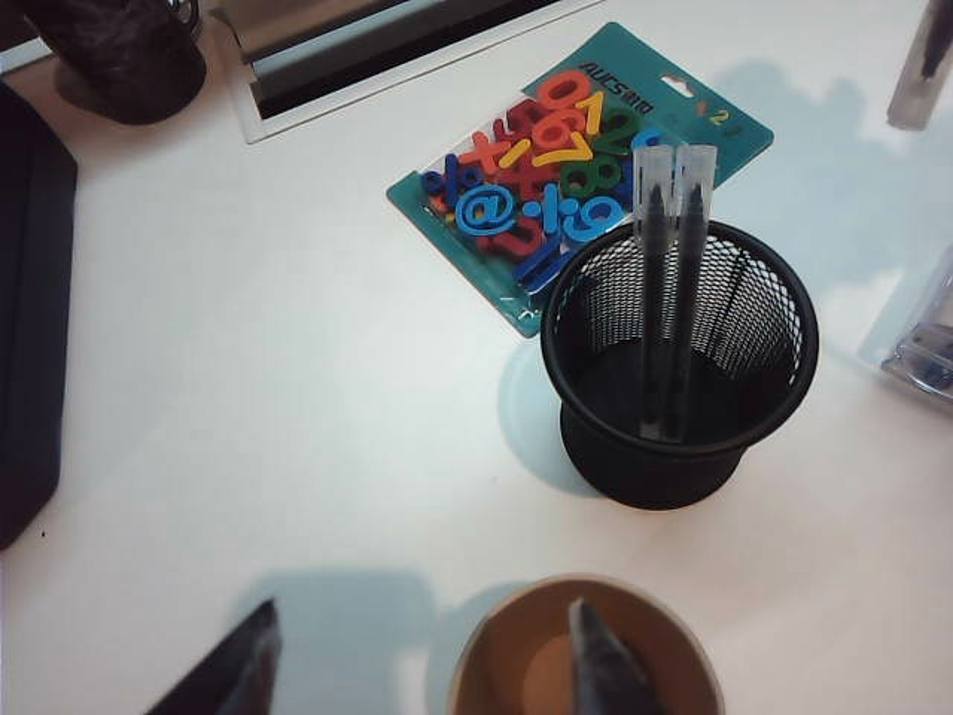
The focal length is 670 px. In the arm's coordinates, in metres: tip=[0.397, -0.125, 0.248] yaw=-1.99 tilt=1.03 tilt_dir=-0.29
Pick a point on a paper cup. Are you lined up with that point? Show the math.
Paper cup: at (512, 678)
Going straight down, the gripper lands at: (564, 702)
Offset right in the picture ≈ -0.016 m
Offset up in the picture ≈ 0.006 m
Picture right, in the arm's axes = (cos(yaw), sin(yaw)) = (cos(-1.99), sin(-1.99)) = (-0.407, -0.913)
Picture up, in the arm's axes = (-sin(yaw), cos(yaw)) = (0.913, -0.407)
Move = offset right · picture right + offset up · picture up = -0.016 · (-0.407, -0.913) + 0.006 · (0.913, -0.407) = (0.012, 0.012) m
Goal = tip + move = (0.397, -0.125) + (0.012, 0.012) = (0.409, -0.113) m
Length of the move = √(0.012² + 0.012²) = 0.017 m
Lined up (within 0.02 m)? 0.017 < 0.02, so yes
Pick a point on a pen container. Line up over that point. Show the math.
Pen container: at (651, 474)
Going straight down, the gripper lands at: (564, 702)
Offset right in the picture ≈ 0.042 m
Offset up in the picture ≈ 0.080 m
Picture right, in the arm's axes = (cos(yaw), sin(yaw)) = (cos(-1.99), sin(-1.99)) = (-0.407, -0.913)
Picture up, in the arm's axes = (-sin(yaw), cos(yaw)) = (0.913, -0.407)
Move = offset right · picture right + offset up · picture up = 0.042 · (-0.407, -0.913) + 0.080 · (0.913, -0.407) = (0.056, -0.071) m
Goal = tip + move = (0.397, -0.125) + (0.056, -0.071) = (0.453, -0.196) m
Length of the move = √(0.056² + (-0.071)²) = 0.090 m
Already lined up (within 0.02 m)? 0.090 ≥ 0.02, so no
